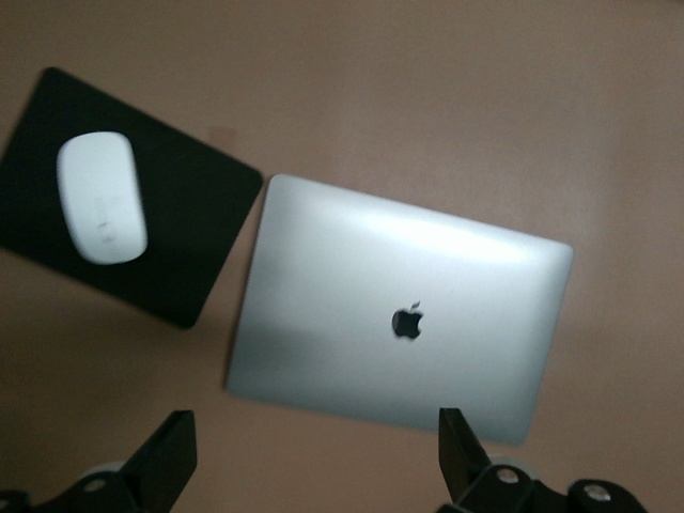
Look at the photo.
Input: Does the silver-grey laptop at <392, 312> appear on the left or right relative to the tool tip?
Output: Right
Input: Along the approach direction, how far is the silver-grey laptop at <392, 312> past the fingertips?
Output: 23 centimeters
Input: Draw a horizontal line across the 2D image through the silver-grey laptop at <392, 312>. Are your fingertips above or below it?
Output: Below
